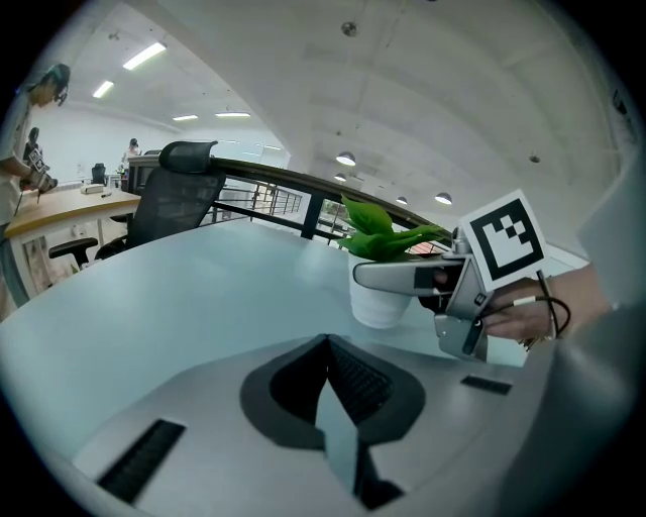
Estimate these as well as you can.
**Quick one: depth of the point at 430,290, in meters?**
0.119m.

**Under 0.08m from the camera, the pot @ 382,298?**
No.

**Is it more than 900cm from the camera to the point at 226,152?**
No.

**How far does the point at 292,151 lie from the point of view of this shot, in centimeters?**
403.9cm.

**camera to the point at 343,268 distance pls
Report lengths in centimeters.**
46.1cm.

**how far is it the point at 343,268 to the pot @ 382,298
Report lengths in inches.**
11.6in.

